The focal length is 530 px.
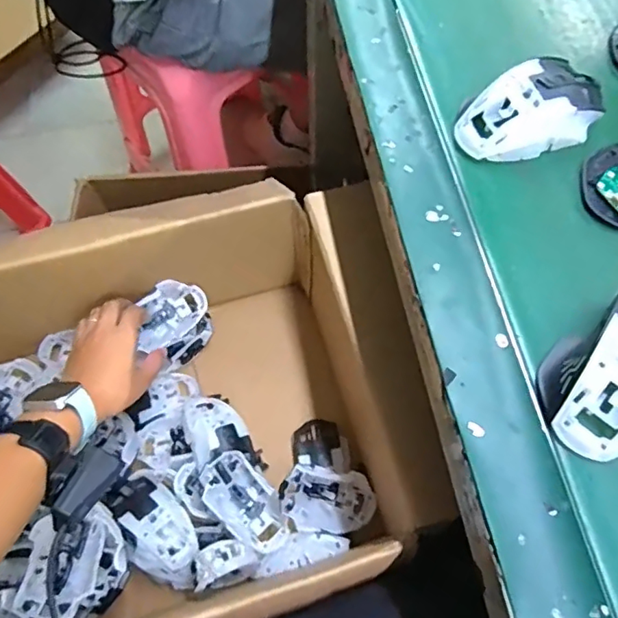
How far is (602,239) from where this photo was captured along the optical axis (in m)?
0.388

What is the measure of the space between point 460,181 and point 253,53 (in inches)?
20.73

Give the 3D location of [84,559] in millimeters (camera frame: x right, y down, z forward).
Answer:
(-220, 245, 524)

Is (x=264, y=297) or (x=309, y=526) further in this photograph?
(x=264, y=297)

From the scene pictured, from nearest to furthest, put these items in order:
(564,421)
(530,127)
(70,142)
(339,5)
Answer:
1. (564,421)
2. (530,127)
3. (339,5)
4. (70,142)

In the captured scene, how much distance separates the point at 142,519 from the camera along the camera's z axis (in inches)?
21.91

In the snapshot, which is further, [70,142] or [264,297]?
[70,142]

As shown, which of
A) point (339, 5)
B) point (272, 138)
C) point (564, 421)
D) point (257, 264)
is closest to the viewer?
point (564, 421)

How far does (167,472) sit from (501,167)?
0.479m

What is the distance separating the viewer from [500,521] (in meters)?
0.307

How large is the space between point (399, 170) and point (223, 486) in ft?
1.288

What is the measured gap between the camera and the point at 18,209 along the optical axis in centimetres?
117.6

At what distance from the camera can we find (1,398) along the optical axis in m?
0.646

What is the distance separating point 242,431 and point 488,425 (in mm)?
368

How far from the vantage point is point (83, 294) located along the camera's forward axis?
80.1cm

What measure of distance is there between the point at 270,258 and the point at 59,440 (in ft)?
1.085

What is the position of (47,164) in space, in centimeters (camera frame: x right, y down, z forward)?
(-77.1, -42.6, 157.8)

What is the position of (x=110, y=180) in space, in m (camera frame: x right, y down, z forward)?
(-0.320, -0.207, 0.861)

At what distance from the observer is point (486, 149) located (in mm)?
406

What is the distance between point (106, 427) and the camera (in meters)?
0.643

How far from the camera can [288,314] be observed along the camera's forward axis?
0.742 metres

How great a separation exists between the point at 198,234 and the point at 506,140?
0.334 metres

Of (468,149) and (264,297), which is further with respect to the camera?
(264,297)
